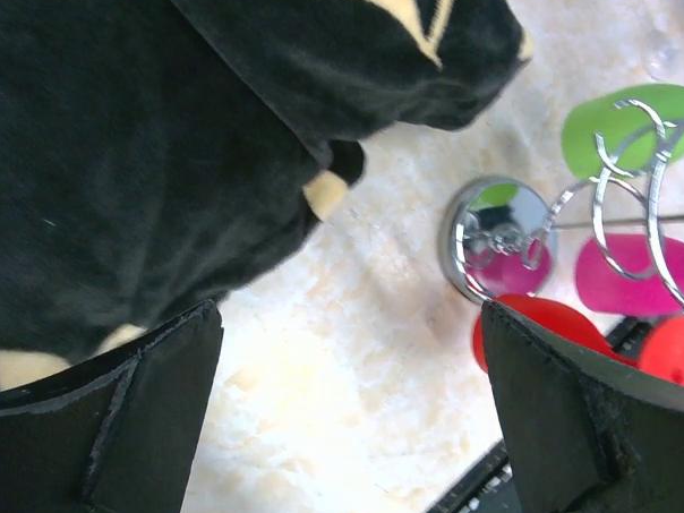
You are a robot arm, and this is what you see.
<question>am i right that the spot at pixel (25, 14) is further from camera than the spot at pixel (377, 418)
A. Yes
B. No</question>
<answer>B</answer>
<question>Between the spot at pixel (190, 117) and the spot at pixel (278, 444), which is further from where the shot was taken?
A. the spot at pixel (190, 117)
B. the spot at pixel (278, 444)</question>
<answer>B</answer>
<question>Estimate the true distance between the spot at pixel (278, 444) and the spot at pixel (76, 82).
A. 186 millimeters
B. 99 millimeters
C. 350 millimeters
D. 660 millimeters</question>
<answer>C</answer>
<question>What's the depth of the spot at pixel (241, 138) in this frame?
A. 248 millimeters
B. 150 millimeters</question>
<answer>A</answer>
